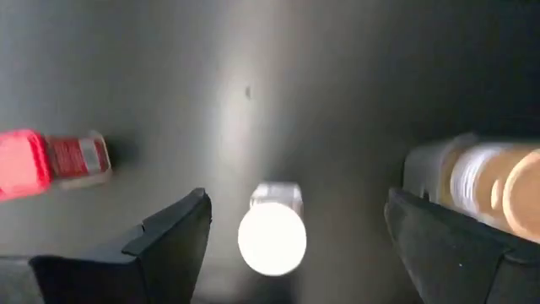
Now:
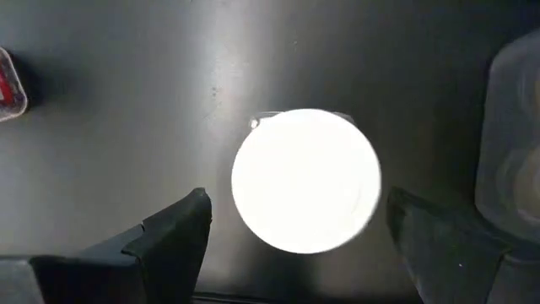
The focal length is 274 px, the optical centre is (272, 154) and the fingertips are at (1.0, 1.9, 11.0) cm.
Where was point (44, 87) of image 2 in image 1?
[121, 158]
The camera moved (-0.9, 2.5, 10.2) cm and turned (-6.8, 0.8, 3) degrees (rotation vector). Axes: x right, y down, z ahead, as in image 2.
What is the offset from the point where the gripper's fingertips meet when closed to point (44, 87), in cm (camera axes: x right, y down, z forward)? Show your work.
Same point in image 1: (121, 158)
Lens distortion: small
Corrected for the turn = (121, 158) rotated by (6.8, -0.8, -3) degrees = (115, 133)
Disparity in x = 115 − 44 = 71 px
Pixels from centre = 115 − 272 = -157 px
Depth = (focal length × move right − pixels from centre × move ahead) ÷ disparity = (274 × (-0.9) − (-157) × 10.2) ÷ 71 = (-246.6 − (-1601.4)) ÷ 71 = 1354.8 ÷ 71 = 19.1 cm
Right of the camera ≈ -16.2 cm
Down from the camera ≈ -4.7 cm
Offset = (right, down, depth) − fingertips = (-16.2, -4.7, 19.1) − (1.0, 1.9, 11.0) = (-17.2, -6.6, 8.1) cm
Between the fingers? no
